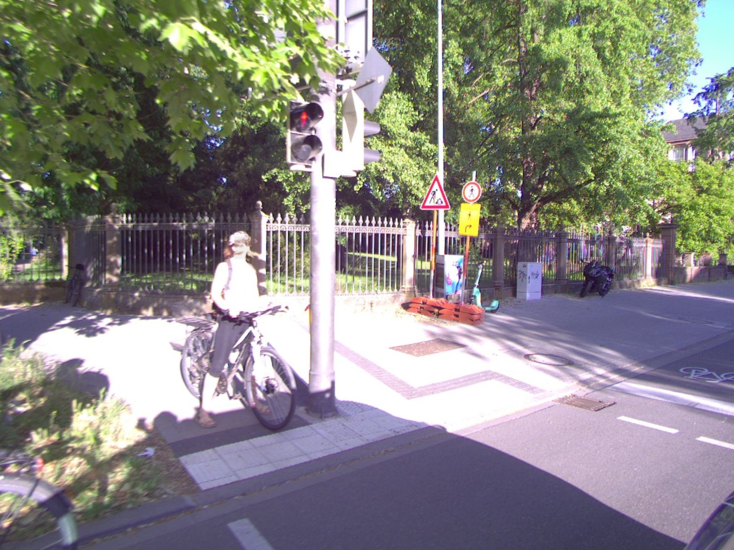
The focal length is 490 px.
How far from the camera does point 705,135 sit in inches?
1841

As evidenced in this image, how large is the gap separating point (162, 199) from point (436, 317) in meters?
24.1

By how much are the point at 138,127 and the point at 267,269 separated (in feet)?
80.8

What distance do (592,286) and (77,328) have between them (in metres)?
13.8

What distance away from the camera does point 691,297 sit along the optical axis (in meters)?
16.7

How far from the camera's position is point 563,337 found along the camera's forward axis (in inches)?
356

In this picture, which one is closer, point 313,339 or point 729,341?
point 313,339

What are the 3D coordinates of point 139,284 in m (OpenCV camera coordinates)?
(-4.96, 0.20, 10.41)

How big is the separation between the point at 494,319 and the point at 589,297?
5.94 m

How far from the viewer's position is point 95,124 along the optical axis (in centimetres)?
480

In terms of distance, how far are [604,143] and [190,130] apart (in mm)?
16188

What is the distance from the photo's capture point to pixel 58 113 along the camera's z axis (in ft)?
14.0

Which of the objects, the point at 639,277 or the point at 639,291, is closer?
the point at 639,291

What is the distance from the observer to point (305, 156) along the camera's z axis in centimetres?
440

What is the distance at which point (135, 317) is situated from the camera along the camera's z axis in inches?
385

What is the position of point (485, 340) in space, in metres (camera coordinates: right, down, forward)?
(1.99, 1.06, 8.34)

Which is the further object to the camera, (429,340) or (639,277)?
(639,277)

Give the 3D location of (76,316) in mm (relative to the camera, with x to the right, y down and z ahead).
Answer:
(-6139, 831, 10033)

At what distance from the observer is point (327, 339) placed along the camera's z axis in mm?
7995

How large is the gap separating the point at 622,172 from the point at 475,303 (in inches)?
399

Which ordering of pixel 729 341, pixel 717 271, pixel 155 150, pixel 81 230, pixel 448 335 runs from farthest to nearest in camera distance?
pixel 717 271, pixel 155 150, pixel 81 230, pixel 729 341, pixel 448 335

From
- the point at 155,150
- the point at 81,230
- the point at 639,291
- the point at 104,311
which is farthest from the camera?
the point at 155,150

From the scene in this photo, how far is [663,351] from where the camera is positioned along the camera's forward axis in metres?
8.35
